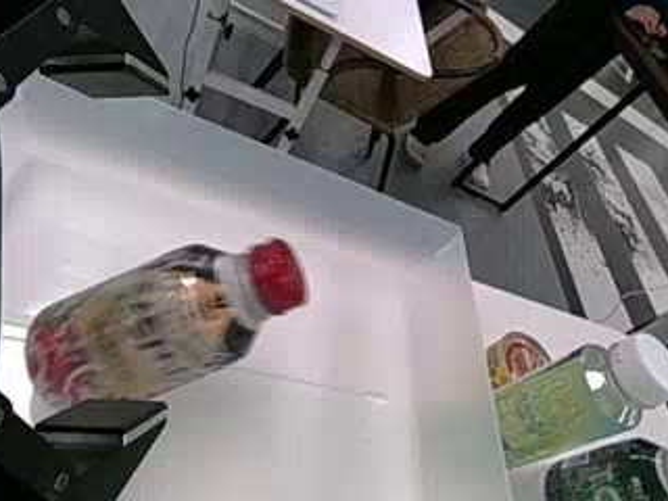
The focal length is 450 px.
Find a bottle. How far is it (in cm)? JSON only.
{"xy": [159, 326], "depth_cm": 20.2}
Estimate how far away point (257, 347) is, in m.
0.33
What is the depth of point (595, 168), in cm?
330.7
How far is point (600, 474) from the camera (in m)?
0.35
